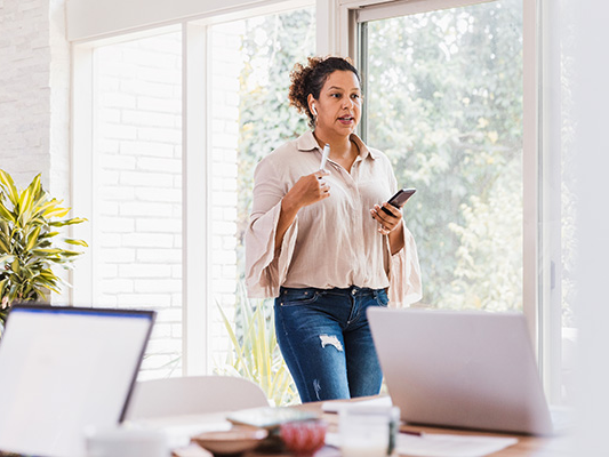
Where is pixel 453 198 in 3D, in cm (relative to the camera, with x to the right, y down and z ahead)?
(57, -12, 335)

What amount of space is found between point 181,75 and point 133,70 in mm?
310

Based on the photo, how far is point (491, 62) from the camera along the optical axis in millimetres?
3249

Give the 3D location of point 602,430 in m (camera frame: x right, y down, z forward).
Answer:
(0.19, 0.13, 0.56)

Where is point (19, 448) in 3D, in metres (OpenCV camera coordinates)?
(-0.36, 0.28, 1.11)

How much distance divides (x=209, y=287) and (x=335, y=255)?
6.68 feet

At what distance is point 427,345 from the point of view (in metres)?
1.40

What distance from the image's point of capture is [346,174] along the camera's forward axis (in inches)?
105

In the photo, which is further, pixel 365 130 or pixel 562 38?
pixel 365 130

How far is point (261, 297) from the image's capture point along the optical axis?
260 cm

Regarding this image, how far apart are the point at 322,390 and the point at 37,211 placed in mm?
2516

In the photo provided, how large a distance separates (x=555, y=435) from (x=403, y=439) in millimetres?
249

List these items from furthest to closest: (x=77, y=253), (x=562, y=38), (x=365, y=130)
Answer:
(x=77, y=253), (x=365, y=130), (x=562, y=38)

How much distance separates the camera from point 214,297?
177 inches

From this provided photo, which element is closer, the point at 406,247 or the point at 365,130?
the point at 406,247

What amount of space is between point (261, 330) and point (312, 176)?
195 centimetres

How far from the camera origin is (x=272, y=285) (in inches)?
102

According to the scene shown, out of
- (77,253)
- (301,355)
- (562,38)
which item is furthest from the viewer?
(77,253)

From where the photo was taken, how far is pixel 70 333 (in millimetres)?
1152

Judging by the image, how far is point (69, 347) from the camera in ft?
3.74

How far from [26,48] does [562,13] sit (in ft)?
10.4

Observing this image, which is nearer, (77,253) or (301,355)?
(301,355)

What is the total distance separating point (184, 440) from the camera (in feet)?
4.36
